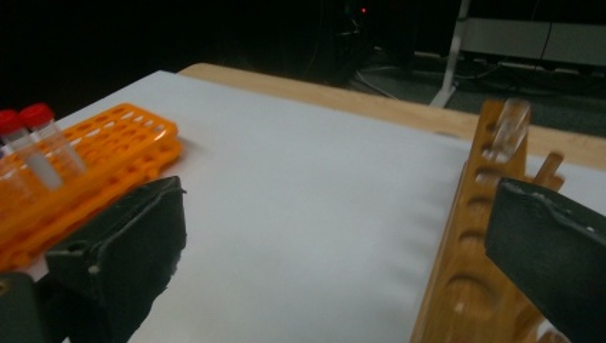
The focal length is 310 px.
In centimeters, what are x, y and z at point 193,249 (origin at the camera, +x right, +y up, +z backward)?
(-9.9, -7.1, -28.4)

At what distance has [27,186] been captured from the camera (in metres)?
0.29

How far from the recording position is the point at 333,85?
175.5 centimetres

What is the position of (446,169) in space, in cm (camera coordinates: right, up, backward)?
(15.7, 0.3, -33.5)

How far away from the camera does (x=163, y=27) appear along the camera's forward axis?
1216 millimetres

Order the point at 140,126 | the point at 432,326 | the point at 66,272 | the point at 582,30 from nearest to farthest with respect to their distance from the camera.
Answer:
1. the point at 66,272
2. the point at 432,326
3. the point at 140,126
4. the point at 582,30

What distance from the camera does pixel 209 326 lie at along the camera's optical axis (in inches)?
9.06

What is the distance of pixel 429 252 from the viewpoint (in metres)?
0.26

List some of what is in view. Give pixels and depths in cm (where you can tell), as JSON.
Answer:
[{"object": "wooden tube rack", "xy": [473, 236], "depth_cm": 17.0}, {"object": "clear tube", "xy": [509, 132]}, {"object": "orange tube rack", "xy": [107, 159], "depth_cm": 32.4}]

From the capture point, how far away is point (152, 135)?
35.3 centimetres

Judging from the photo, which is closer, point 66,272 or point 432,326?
point 66,272

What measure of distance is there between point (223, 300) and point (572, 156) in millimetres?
413

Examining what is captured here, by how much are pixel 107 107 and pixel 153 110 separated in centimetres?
8.9

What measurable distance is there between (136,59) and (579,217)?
1.32m

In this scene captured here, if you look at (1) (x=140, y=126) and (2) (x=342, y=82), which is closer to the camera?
(1) (x=140, y=126)

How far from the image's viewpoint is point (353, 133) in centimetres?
40.0

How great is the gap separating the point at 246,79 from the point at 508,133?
48.6 cm

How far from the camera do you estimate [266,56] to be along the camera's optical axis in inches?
63.54
